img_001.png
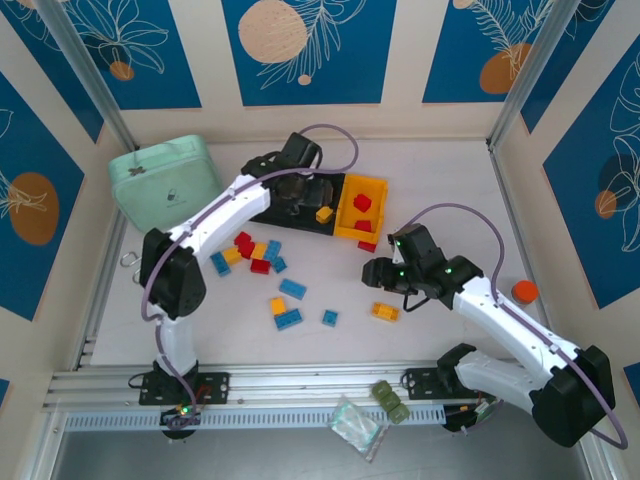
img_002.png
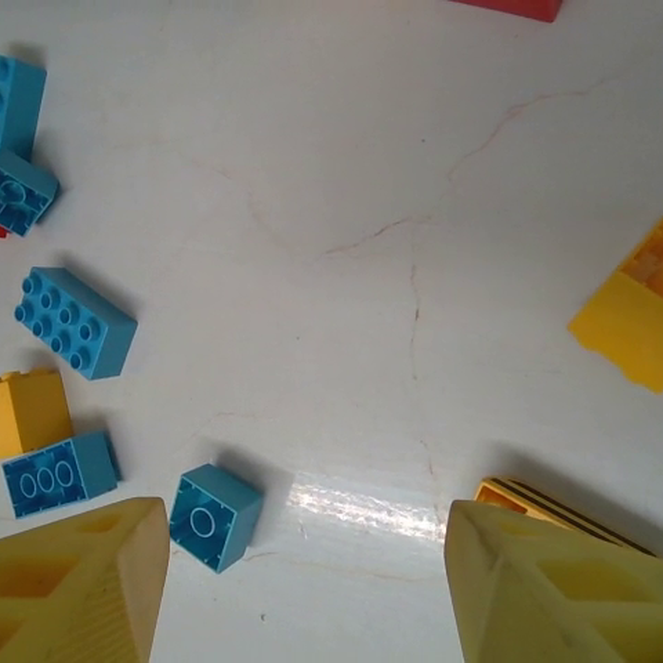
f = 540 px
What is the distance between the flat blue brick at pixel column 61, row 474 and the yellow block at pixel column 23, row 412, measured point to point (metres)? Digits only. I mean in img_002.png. 0.037
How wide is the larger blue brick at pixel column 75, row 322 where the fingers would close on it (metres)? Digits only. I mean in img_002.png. 0.035
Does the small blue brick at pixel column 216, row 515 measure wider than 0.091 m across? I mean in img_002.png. no
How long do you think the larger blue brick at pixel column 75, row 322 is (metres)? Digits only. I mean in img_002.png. 0.068
